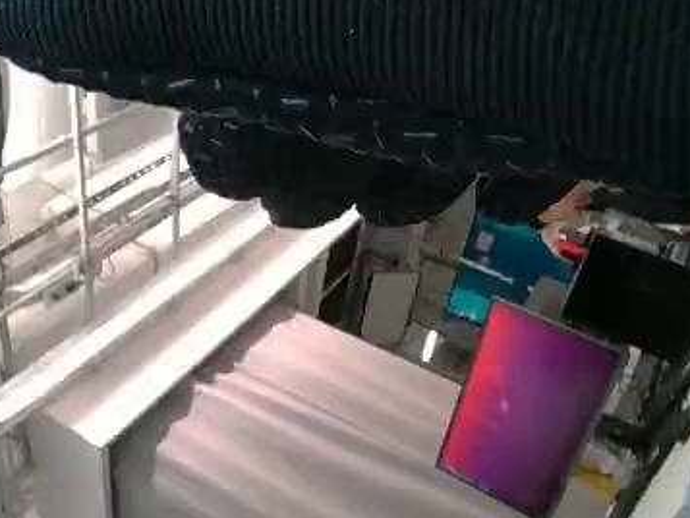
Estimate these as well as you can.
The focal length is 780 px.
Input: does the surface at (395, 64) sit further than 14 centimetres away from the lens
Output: Nope
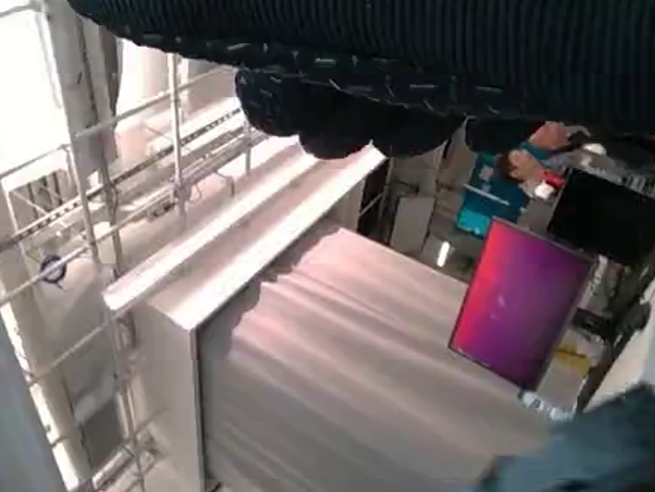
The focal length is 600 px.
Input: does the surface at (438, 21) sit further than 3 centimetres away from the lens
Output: Yep
